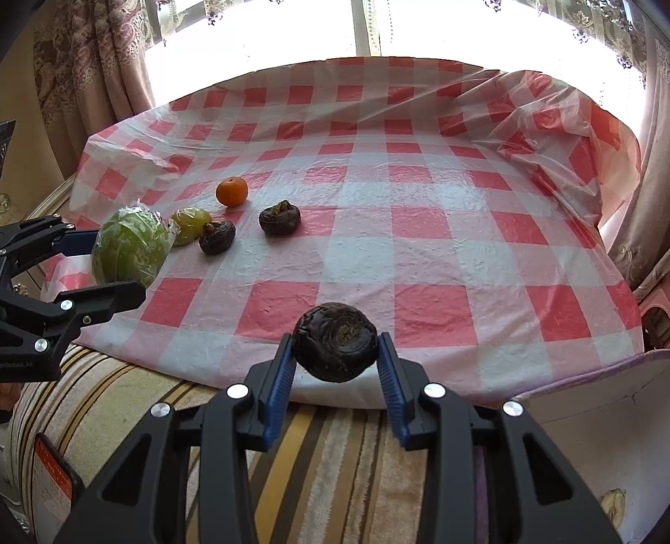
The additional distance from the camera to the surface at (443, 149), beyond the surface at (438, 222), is 14.7 cm.
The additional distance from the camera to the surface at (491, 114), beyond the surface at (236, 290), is 15.1 cm.
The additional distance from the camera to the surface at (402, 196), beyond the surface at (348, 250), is 5.5 cm.
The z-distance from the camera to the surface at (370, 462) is 11.6 cm.
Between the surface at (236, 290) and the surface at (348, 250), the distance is 10.3 cm.
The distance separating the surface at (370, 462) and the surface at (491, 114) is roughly 53.7 cm.
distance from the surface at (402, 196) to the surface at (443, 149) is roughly 19.6 cm
